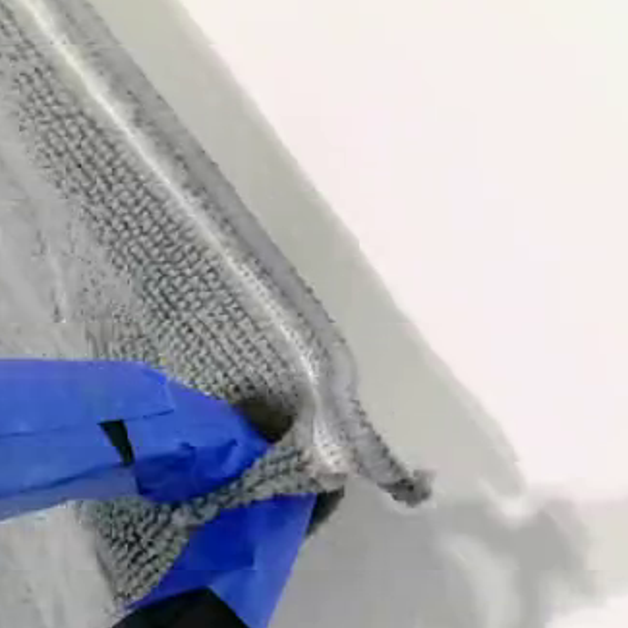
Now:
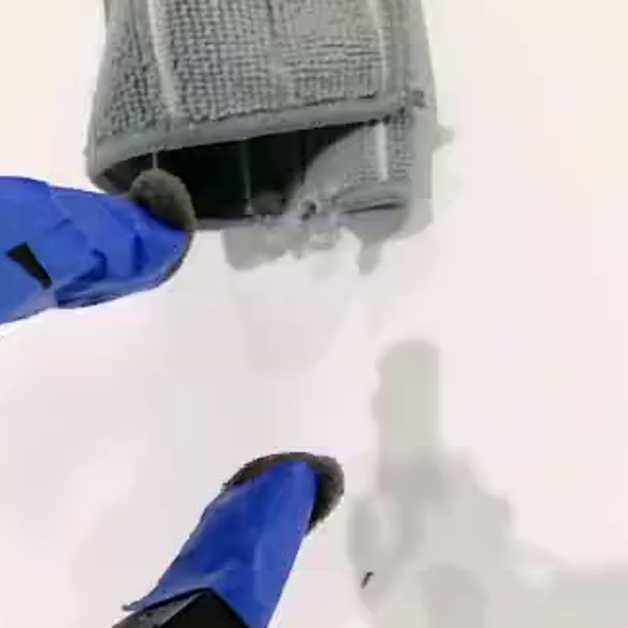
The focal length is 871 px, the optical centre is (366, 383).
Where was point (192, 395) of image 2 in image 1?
out of view
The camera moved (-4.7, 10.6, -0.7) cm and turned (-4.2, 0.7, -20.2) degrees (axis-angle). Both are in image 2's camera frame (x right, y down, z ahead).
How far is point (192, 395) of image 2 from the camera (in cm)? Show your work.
Match in image 1: out of view, so can't triangulate
Depth ≈ 22.5 cm
